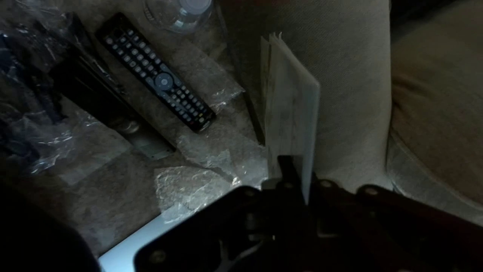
The longest measurement of the black remote control is around 0.203 m.
In reality, the black remote control is 0.043 m wide.
Seen from the camera, the black remote control lies at a depth of 0.363 m.
